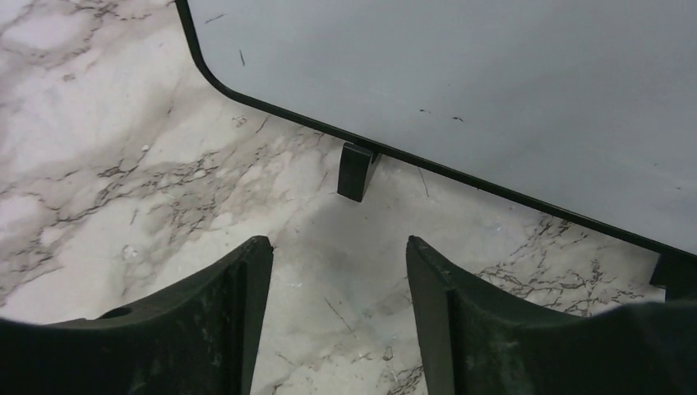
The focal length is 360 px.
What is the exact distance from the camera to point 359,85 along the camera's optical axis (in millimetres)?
139

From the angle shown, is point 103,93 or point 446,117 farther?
point 103,93

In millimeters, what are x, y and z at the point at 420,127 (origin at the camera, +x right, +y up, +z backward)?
(28, 29, -144)

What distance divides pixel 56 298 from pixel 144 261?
2.32 inches

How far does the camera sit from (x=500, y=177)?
15.1 cm

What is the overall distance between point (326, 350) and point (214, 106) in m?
0.146

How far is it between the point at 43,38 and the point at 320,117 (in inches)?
7.06

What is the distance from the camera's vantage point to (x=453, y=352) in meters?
0.086

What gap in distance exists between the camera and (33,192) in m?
0.206

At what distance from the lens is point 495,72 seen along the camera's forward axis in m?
0.115

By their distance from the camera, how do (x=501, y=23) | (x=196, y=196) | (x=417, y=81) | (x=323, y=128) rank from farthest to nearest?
(x=196, y=196), (x=323, y=128), (x=417, y=81), (x=501, y=23)

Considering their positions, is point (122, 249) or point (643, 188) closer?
point (643, 188)

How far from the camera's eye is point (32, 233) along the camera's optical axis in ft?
0.674

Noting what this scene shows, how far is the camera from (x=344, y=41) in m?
0.126

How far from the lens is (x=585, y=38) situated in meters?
0.098

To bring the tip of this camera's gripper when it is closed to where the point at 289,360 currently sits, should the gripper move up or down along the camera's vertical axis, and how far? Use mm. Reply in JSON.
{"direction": "down", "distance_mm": 68}

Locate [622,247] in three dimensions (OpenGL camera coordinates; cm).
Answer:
(13.6, -2.4, -17.7)

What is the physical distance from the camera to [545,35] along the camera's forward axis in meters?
0.101

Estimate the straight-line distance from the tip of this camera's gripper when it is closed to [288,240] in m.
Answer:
0.051

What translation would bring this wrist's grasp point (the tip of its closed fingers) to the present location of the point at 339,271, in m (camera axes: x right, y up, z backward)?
(-0.001, -0.019, -0.040)

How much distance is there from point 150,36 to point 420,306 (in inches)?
7.99

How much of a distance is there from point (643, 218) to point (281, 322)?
0.173 meters

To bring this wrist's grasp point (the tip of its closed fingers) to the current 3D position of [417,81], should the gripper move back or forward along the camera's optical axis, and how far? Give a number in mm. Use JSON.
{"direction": "back", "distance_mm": 21}

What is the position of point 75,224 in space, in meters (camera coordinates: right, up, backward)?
(-0.159, -0.014, -0.203)

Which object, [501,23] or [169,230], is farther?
[169,230]

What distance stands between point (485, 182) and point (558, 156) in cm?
3.1

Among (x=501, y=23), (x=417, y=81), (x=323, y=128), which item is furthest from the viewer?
(x=323, y=128)
